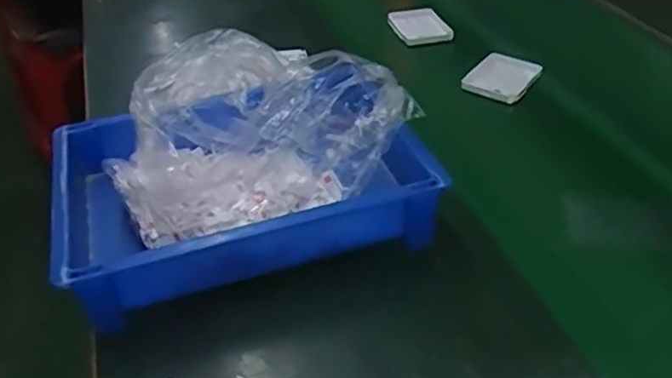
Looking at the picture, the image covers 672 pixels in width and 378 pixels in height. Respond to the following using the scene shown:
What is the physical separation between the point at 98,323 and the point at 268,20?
2.033 ft

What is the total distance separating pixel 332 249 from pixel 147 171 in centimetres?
16.1

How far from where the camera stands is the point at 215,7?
3.092ft

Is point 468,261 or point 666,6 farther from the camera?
point 666,6

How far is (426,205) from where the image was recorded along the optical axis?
1.603ft

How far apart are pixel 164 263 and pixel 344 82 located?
184mm

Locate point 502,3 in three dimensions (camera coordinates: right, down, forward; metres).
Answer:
(0.301, -0.336, 1.130)

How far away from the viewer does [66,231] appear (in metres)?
0.454

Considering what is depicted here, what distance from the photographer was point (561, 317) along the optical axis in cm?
79.3

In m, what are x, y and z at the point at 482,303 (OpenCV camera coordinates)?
(0.112, 0.088, 0.476)

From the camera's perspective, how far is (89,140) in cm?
57.0

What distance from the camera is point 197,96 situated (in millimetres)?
522

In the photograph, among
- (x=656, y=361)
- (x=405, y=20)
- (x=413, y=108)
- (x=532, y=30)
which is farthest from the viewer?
(x=532, y=30)

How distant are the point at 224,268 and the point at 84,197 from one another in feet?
0.593

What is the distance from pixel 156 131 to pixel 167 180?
0.043m

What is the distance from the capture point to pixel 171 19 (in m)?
0.929

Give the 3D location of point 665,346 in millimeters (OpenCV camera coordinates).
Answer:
(412, 197, 791)

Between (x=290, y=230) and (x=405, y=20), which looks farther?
(x=405, y=20)

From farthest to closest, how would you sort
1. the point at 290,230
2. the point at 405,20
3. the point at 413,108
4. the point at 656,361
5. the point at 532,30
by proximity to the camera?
1. the point at 532,30
2. the point at 405,20
3. the point at 656,361
4. the point at 413,108
5. the point at 290,230

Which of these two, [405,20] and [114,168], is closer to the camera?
[114,168]

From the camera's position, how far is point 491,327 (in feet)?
1.518

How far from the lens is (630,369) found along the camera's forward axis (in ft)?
2.642

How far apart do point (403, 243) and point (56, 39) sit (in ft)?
4.080
